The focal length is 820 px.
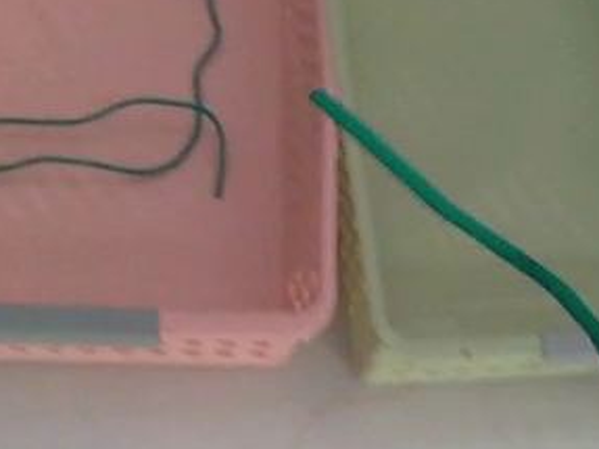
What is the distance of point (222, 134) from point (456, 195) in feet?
0.410

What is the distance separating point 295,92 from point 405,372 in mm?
148

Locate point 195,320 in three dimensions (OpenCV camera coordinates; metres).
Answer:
(-0.038, 0.035, 0.300)

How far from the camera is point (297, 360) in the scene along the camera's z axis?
1.254ft

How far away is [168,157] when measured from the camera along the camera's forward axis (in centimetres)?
41.6

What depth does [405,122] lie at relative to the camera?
1.462 ft

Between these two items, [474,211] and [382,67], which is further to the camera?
[382,67]

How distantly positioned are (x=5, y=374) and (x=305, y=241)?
0.147 meters

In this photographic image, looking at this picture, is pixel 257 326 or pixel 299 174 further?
pixel 299 174

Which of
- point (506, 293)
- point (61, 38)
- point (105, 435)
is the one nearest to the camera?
point (105, 435)

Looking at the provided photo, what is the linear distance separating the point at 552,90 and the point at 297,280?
0.204 meters

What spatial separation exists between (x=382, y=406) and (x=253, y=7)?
23.4 centimetres

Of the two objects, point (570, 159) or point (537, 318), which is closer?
point (537, 318)

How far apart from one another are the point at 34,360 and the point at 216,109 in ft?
0.516

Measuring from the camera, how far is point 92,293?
0.381 meters

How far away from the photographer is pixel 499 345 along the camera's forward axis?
30.8 cm

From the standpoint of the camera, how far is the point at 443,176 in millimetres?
433

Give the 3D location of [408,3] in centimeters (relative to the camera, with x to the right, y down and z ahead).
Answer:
(6.3, -12.9, 48.4)

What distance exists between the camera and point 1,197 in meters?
0.394

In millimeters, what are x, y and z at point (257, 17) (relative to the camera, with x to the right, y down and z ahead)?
(-23, -116, 465)

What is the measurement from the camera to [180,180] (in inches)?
16.19

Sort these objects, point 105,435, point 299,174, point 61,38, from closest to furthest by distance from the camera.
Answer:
point 105,435 < point 299,174 < point 61,38

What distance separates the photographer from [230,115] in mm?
431
